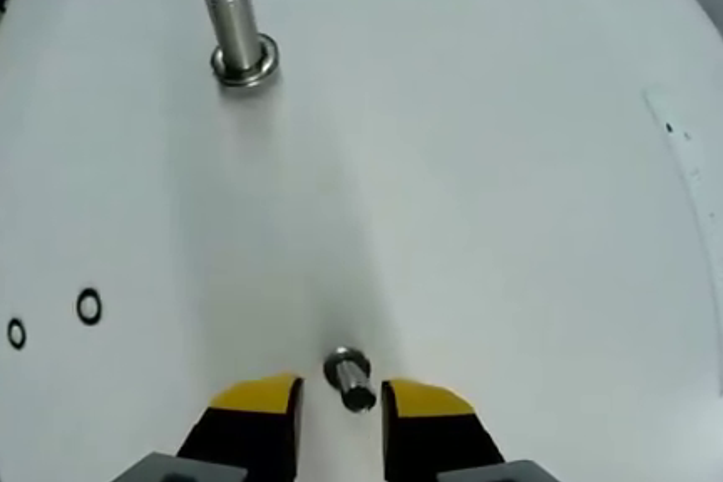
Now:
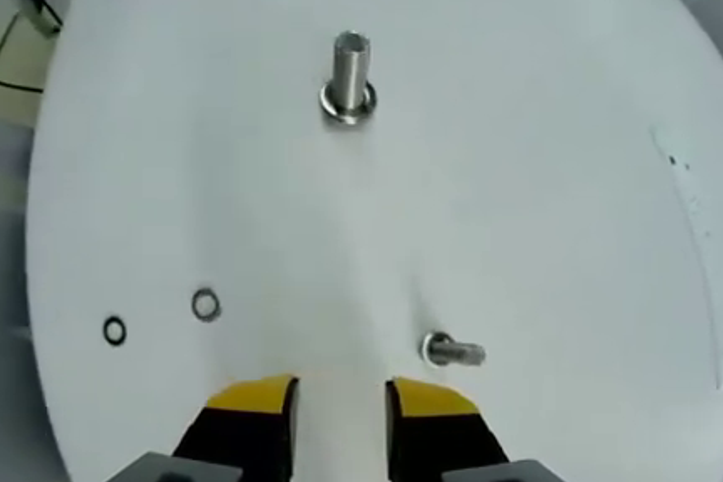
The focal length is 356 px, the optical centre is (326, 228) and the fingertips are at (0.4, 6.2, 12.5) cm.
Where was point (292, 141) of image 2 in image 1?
[203, 117]
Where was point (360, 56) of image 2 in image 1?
out of view
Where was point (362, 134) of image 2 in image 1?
[268, 102]
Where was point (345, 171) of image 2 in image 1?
[249, 145]
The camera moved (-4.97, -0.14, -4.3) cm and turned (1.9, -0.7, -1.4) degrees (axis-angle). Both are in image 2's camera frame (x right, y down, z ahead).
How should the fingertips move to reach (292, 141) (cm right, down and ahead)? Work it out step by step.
Match in image 1: (203, 117)
Lens distortion: too large to triangulate
Estimated depth ≈ 22.2 cm
Right of the camera = (x - centre x) × depth / focal length = (292 - 326) × 22.2 / 356 = -2.1 cm
Down from the camera = (y - centre y) × depth / focal length = (141 - 228) × 22.2 / 356 = -5.4 cm
From the fingertips = (right, down, depth) - fingertips = (-2.1, -5.4, 22.2) - (0.4, 6.2, 12.5) = (-2.5, -11.6, 9.7) cm
Would the fingertips close on that exact spot? no
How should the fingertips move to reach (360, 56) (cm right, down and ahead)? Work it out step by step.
Match in image 1: out of view, so can't triangulate
Estimated depth ≈ 16.5 cm
Right of the camera ≈ 1.8 cm
Down from the camera ≈ -8.7 cm
From the fingertips = (right, down, depth) - fingertips = (1.8, -8.7, 16.5) - (0.4, 6.2, 12.5) = (1.4, -14.9, 4.0) cm
Would the fingertips close on that exact spot? no
